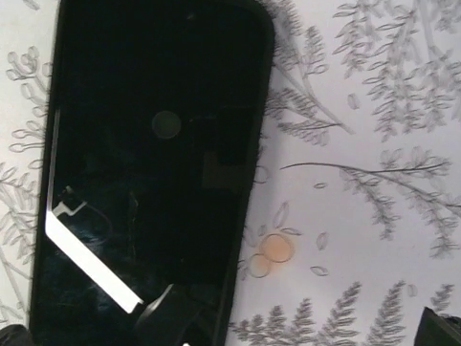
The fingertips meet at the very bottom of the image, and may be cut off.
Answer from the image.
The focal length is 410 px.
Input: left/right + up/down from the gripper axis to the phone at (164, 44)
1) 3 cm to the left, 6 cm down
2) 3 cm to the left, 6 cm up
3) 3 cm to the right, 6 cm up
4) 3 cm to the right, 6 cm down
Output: 2
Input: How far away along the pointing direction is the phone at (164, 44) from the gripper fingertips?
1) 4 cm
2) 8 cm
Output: 2
